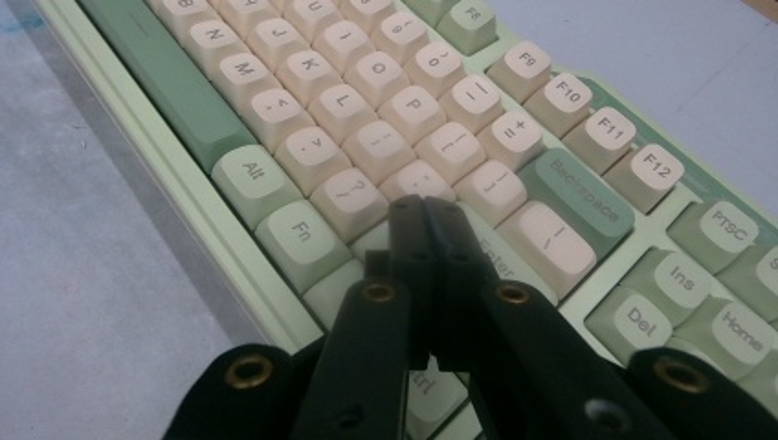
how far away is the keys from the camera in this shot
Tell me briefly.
The depth of the keys is 11.5 cm.
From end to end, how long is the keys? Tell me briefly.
The estimate for the length of the keys is 2.6 cm.
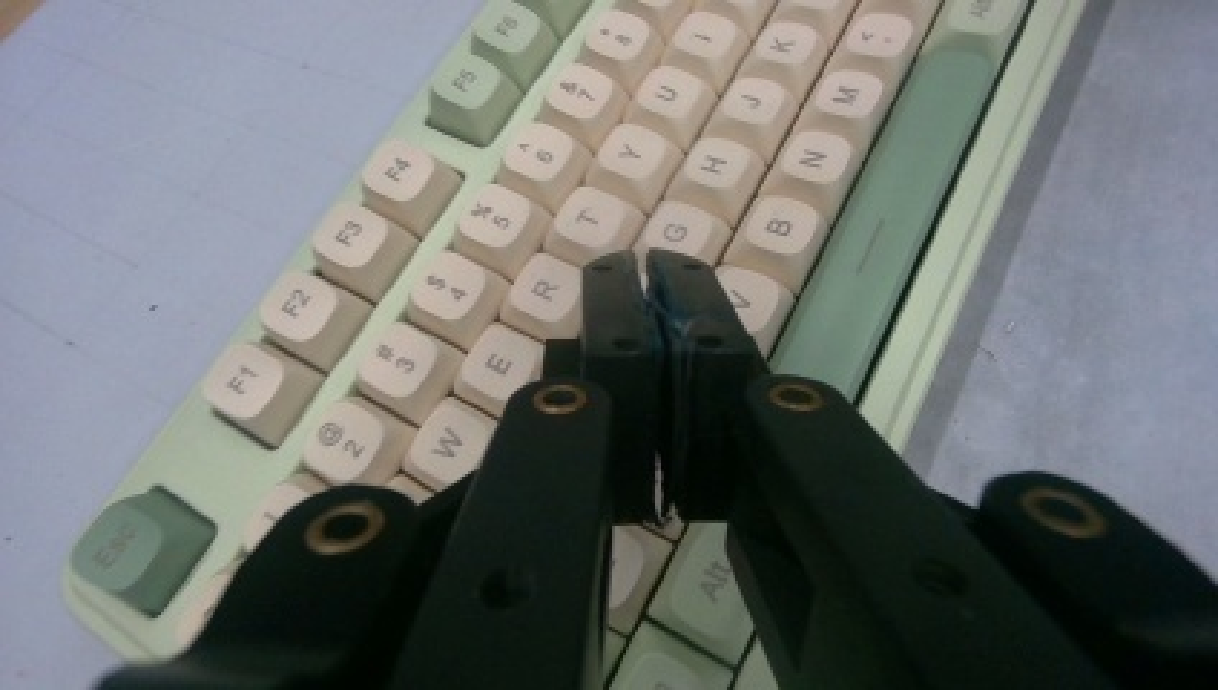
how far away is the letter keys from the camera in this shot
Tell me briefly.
The depth of the letter keys is 13.7 cm.
